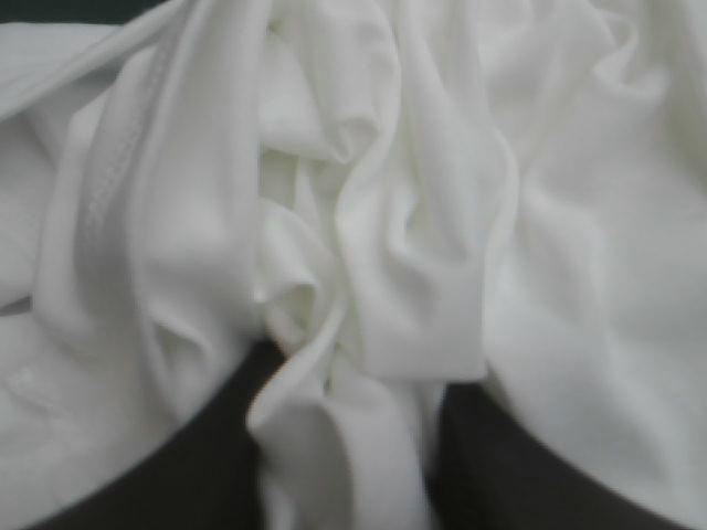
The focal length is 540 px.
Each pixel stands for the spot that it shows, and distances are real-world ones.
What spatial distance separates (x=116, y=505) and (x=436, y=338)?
0.161 feet

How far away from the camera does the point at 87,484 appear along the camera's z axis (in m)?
0.113

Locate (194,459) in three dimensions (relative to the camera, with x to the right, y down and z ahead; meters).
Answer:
(-0.021, 0.030, 0.074)

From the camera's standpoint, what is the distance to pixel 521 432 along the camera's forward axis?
0.267 feet

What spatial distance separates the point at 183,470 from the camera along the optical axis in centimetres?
7.1

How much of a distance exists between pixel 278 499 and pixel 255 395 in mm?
17

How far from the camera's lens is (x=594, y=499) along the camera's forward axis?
6.4 cm

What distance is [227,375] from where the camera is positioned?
0.102 metres

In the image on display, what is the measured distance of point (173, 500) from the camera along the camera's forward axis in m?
0.064

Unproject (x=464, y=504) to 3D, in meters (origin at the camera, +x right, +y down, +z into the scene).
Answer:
(0.016, 0.037, 0.076)

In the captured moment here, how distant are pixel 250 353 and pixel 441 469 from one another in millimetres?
43

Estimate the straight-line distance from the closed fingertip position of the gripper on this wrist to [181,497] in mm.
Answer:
60

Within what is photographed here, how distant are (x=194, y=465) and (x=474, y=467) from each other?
0.037 metres

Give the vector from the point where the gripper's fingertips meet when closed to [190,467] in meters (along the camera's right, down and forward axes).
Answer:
(-0.022, -0.002, -0.048)

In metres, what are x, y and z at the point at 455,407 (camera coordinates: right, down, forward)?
(0.017, 0.027, 0.088)

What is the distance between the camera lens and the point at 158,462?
73mm

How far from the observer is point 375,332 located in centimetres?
8.6

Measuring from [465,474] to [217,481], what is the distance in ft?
0.109

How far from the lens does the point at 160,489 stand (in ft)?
0.218
